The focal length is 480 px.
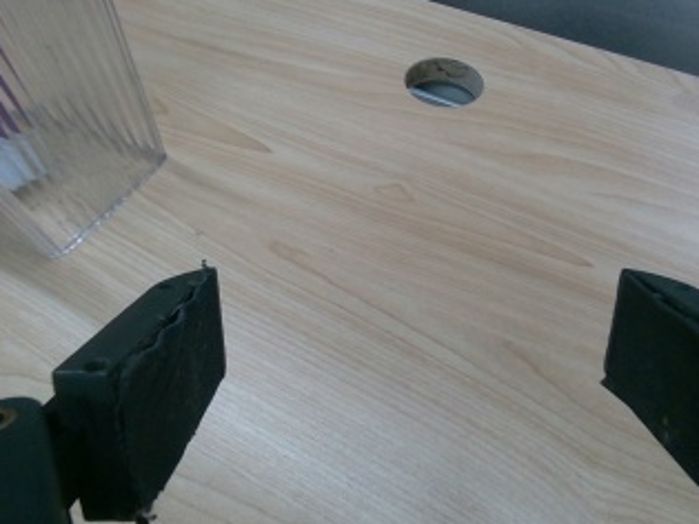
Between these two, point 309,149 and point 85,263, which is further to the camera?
point 309,149

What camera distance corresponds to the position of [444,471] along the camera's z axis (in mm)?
175

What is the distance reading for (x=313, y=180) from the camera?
255 millimetres

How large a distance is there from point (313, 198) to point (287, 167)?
0.03 metres

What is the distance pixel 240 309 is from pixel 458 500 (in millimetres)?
116

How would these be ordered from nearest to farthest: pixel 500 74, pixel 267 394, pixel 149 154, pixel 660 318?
pixel 660 318 < pixel 267 394 < pixel 149 154 < pixel 500 74

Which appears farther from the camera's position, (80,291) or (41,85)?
(80,291)

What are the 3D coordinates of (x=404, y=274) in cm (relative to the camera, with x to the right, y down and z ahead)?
(2.6, 0.6, 22.2)

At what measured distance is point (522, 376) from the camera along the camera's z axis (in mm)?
194

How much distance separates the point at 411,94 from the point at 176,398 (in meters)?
0.26

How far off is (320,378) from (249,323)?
4.0 cm

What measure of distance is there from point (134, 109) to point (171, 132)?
46 millimetres

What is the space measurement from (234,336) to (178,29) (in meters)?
0.24

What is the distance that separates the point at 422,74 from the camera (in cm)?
30.9

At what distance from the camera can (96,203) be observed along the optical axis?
23.4cm

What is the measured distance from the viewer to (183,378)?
8.0cm

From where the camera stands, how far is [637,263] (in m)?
0.22

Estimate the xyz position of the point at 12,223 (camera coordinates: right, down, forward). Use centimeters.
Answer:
(-14.2, -1.6, 20.9)

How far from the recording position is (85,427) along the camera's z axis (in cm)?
6.4

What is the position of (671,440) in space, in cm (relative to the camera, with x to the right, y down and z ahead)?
(5.4, 3.0, 7.7)

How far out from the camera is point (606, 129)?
27.5 cm

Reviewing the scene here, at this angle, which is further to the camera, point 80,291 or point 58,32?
point 80,291

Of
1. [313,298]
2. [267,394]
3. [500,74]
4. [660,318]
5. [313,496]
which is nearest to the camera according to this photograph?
[660,318]
